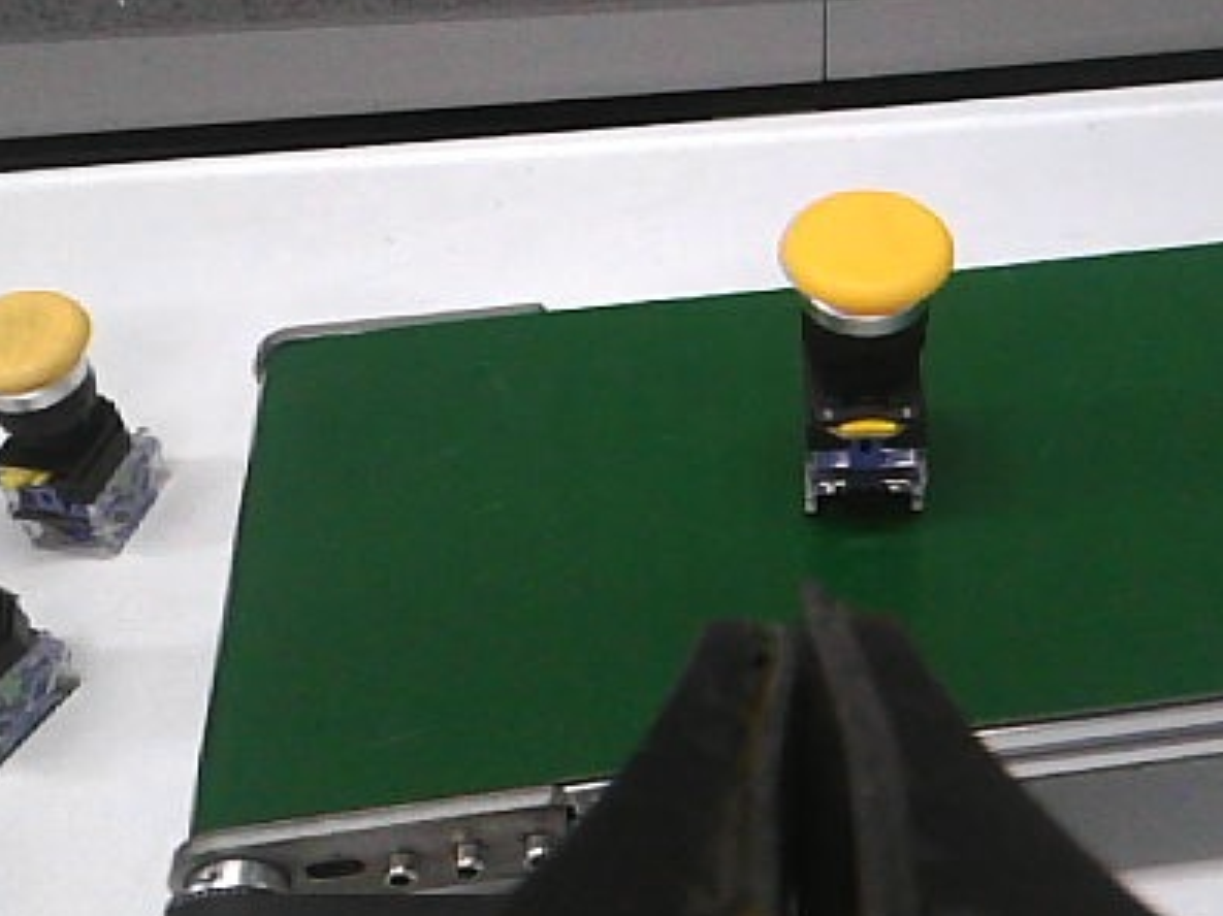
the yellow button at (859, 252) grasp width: 3.7 cm
